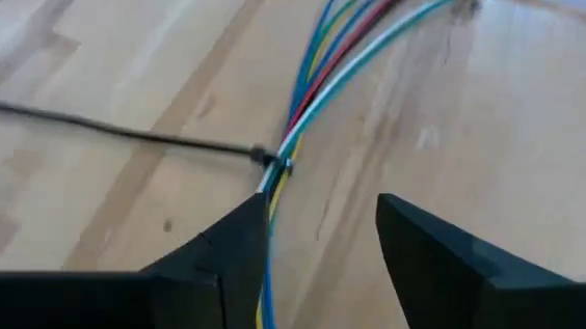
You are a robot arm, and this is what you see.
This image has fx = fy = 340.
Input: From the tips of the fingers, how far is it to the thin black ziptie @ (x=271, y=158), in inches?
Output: 2.8 in.
